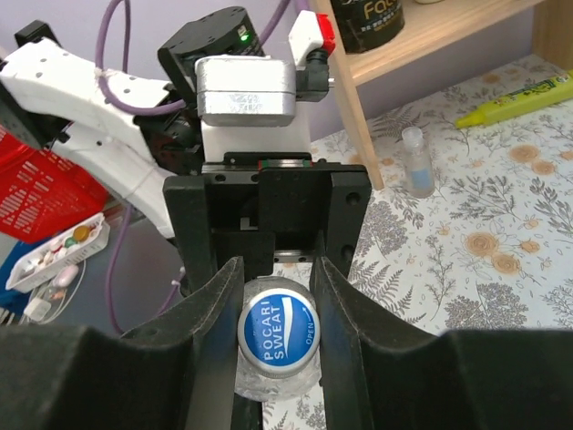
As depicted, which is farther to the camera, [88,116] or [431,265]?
[431,265]

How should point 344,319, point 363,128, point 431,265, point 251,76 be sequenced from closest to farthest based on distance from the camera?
point 344,319
point 251,76
point 431,265
point 363,128

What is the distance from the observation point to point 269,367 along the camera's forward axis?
0.106 metres

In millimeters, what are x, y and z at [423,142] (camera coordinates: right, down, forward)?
(193, -102, 507)

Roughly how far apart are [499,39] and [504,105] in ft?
0.582

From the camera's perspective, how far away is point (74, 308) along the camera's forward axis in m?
0.744

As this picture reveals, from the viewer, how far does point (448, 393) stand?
3.2 cm

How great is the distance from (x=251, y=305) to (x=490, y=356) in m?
0.086

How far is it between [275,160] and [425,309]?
34.9cm

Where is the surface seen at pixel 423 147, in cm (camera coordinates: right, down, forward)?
(19.5, -9.7, 51.0)

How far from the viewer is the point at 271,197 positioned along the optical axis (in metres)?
0.206

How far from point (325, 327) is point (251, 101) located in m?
0.102

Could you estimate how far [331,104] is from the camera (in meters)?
0.762

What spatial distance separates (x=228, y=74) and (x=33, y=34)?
0.353 m

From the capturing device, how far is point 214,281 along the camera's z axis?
0.359 ft

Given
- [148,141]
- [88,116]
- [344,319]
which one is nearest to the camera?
[344,319]

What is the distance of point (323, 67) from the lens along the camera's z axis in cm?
16.0

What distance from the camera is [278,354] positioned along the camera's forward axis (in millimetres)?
107

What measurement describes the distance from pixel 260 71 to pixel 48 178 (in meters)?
0.878

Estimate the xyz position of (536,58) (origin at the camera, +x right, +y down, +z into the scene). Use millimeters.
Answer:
(474, -297, 678)

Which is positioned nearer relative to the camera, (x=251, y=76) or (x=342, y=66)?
(x=251, y=76)

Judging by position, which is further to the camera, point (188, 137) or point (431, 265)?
point (431, 265)

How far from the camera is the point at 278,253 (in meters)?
0.253
